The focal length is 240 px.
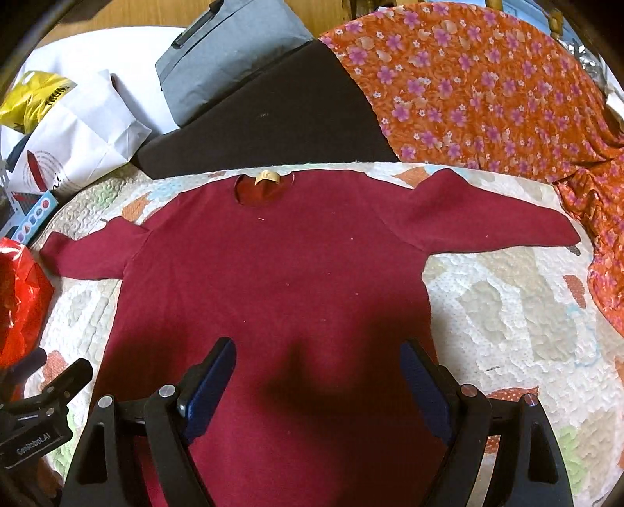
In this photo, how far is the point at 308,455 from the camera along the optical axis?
0.394 feet

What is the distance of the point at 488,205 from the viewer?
0.280 m

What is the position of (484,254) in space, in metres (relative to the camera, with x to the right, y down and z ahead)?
(0.208, -0.004, 0.238)

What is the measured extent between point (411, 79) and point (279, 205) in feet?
1.030

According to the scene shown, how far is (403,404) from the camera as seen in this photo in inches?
5.42

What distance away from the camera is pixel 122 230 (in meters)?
0.304

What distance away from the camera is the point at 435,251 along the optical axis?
0.781 ft

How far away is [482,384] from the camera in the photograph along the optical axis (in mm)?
142

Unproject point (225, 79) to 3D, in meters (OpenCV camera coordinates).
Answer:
(-0.169, -0.349, 0.362)

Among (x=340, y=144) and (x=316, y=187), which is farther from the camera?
(x=340, y=144)

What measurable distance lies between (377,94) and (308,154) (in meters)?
0.177

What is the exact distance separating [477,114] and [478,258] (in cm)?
29.4

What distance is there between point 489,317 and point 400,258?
0.371 feet

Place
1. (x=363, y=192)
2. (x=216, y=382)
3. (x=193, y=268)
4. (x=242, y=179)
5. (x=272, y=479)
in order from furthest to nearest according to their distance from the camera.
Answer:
(x=242, y=179), (x=363, y=192), (x=193, y=268), (x=272, y=479), (x=216, y=382)

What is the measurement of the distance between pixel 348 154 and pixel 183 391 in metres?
0.449

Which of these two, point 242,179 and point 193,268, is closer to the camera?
point 193,268

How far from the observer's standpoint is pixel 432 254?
0.779 feet

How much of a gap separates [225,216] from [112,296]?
0.206 meters

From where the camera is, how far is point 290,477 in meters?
0.109

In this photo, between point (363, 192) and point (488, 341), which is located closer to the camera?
point (488, 341)

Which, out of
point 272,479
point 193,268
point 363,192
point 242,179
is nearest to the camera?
point 272,479

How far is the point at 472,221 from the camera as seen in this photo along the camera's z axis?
0.259 m

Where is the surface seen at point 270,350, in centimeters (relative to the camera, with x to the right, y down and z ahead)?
(-3.3, 7.7, 18.0)
